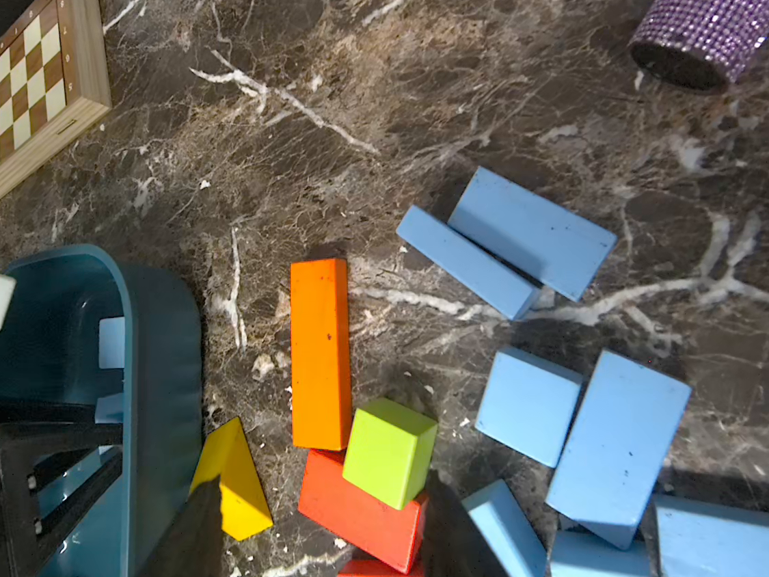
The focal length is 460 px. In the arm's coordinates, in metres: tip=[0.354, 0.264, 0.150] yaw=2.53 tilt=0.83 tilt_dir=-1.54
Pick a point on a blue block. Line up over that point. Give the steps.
Blue block: pixel (632, 409)
Where the gripper would land: (487, 399)
Offset right in the image ≈ 0.055 m
Offset up in the image ≈ 0.004 m
Image right, in the arm's axes = (cos(yaw), sin(yaw)) = (cos(2.53), sin(2.53)) = (-0.819, 0.574)
Image up, in the arm's axes = (-sin(yaw), cos(yaw)) = (-0.574, -0.819)
Move = offset right × image right + offset up × image up = 0.055 × (-0.819, 0.574) + 0.004 × (-0.574, -0.819) = (-0.047, 0.028) m
Goal = tip + move = (0.354, 0.264) + (-0.047, 0.028) = (0.307, 0.292) m
Distance to move = √((-0.047)² + 0.028²) = 0.055 m
Lined up already (within 0.02 m)? 0.055 ≥ 0.02, so no
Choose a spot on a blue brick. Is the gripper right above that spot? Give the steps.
Blue brick: pixel (509, 292)
Where the gripper would land: (487, 399)
Offset right in the image ≈ 0.017 m
Offset up in the image ≈ 0.044 m
Image right, in the arm's axes = (cos(yaw), sin(yaw)) = (cos(2.53), sin(2.53)) = (-0.819, 0.574)
Image up, in the arm's axes = (-sin(yaw), cos(yaw)) = (-0.574, -0.819)
Move = offset right × image right + offset up × image up = 0.017 × (-0.819, 0.574) + 0.044 × (-0.574, -0.819) = (-0.039, -0.026) m
Goal = tip + move = (0.354, 0.264) + (-0.039, -0.026) = (0.315, 0.238) m
Distance to move = √((-0.039)² + (-0.026)²) = 0.047 m
Lined up (within 0.02 m)? 0.047 ≥ 0.02, so no
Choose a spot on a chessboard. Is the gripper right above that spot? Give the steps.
Chessboard: pixel (31, 96)
Where the gripper would land: (487, 399)
Offset right in the image ≈ -0.357 m
Offset up in the image ≈ 0.206 m
Image right, in the arm's axes = (cos(yaw), sin(yaw)) = (cos(2.53), sin(2.53)) = (-0.819, 0.574)
Image up, in the arm's axes = (-sin(yaw), cos(yaw)) = (-0.574, -0.819)
Move = offset right × image right + offset up × image up = -0.357 × (-0.819, 0.574) + 0.206 × (-0.574, -0.819) = (0.174, -0.374) m
Goal = tip + move = (0.354, 0.264) + (0.174, -0.374) = (0.528, -0.110) m
Distance to move = √(0.174² + (-0.374)²) = 0.412 m
Lined up (within 0.02 m)? 0.412 ≥ 0.02, so no
